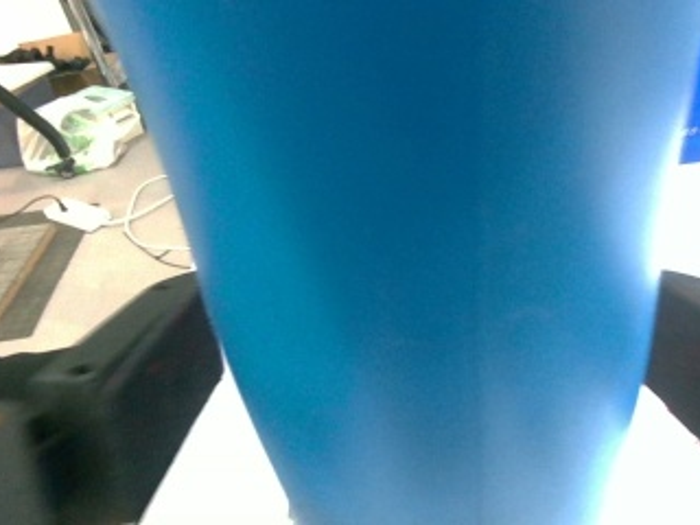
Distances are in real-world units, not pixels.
The estimated distance from the point at column 60, row 302 to the point at column 73, row 66 is 188 cm.
From where the picture was taken, the point at column 123, row 246 is about 181 cm away.
Of the point at column 60, row 302 and the point at column 73, row 66, the one farther from the camera is the point at column 73, row 66.
The point at column 27, row 296 lies at a distance from the point at column 14, row 302 of about 4 cm.
In camera coordinates, the point at column 14, row 302 has a depth of 164 cm.
From the viewpoint of this photo, the point at column 152, row 165 is 231 cm away.
